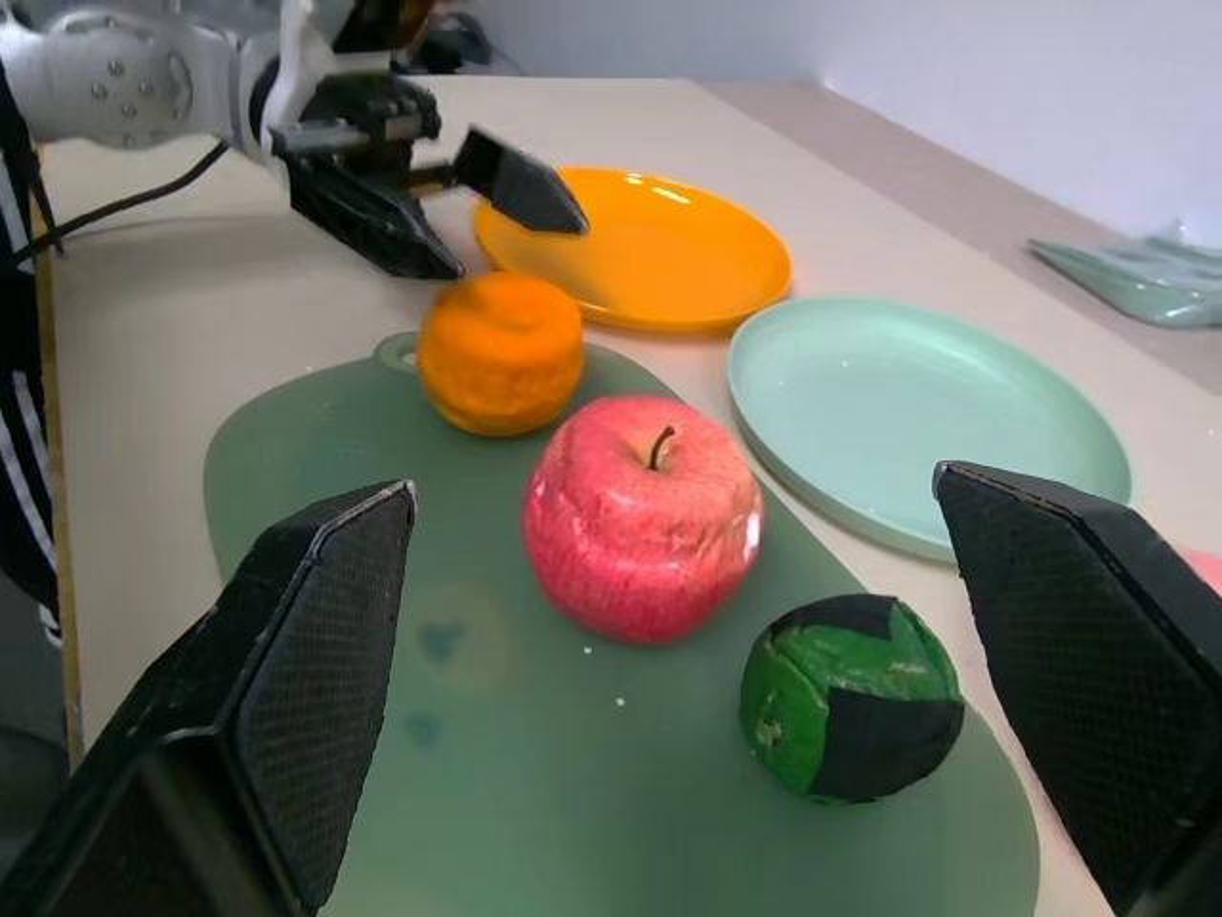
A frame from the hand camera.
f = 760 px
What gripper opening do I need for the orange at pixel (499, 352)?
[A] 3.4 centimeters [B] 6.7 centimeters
B
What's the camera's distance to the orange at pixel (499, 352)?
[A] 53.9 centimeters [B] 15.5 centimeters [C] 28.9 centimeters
C
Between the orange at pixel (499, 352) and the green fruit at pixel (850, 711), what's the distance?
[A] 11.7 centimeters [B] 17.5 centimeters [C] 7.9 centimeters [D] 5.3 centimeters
B
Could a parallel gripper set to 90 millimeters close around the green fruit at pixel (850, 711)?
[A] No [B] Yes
B
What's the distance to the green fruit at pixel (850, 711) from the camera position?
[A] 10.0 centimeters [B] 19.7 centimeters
B
